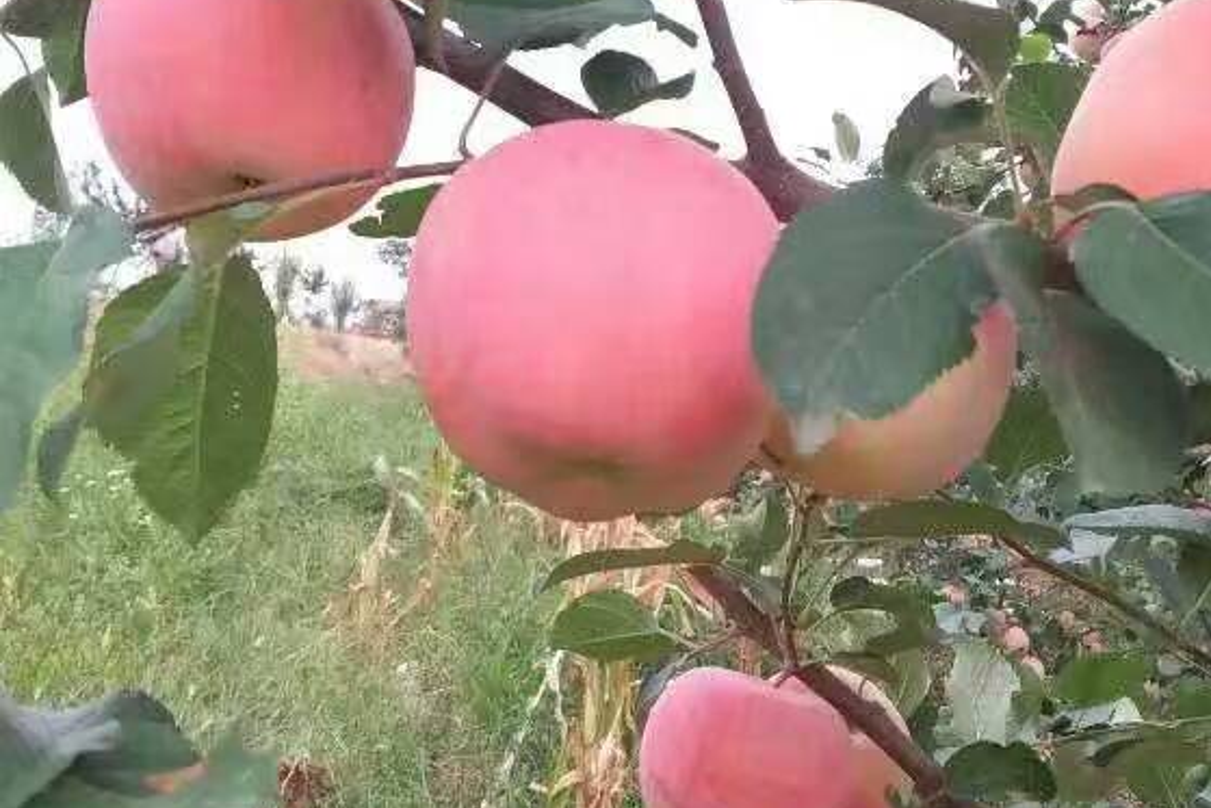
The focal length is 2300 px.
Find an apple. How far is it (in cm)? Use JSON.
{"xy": [594, 319], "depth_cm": 45.6}
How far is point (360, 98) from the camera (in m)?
0.518
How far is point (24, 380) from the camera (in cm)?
41.1
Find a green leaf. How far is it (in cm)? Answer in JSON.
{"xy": [187, 386], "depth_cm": 55.5}
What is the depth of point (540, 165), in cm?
46.6
